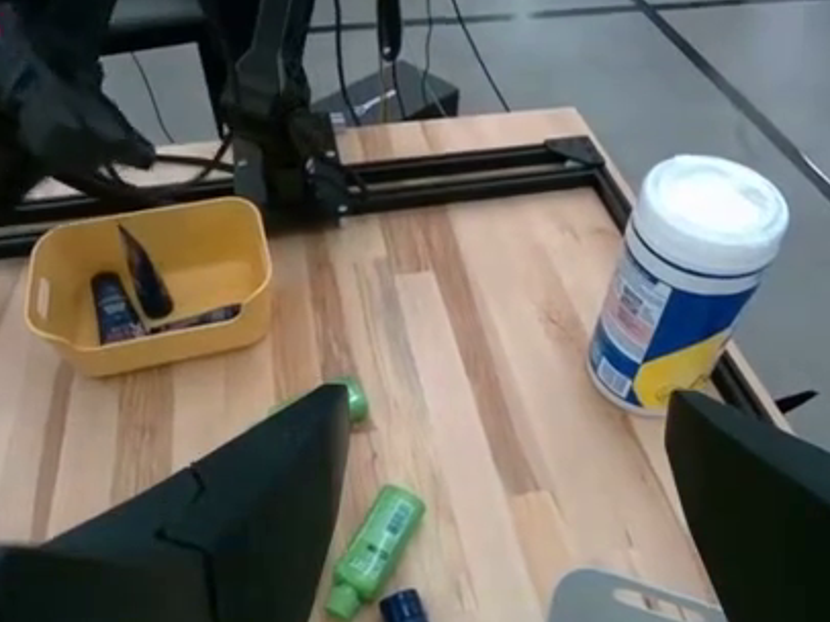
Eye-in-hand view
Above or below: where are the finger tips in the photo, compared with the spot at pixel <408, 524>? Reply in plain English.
The finger tips appear above the spot at pixel <408, 524> in the photo.
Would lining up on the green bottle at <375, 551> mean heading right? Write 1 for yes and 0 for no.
0
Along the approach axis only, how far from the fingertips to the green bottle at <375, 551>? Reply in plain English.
Along where the gripper points, the separation between its tips and the green bottle at <375, 551> is 29.4cm.
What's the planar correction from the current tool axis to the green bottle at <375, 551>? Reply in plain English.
To line the gripper up with the green bottle at <375, 551> in its own frame, it should move 6.5cm left and 28.0cm down.
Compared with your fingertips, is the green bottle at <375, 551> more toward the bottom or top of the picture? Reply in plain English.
The green bottle at <375, 551> is closer to the bottom edge than the fingertips.
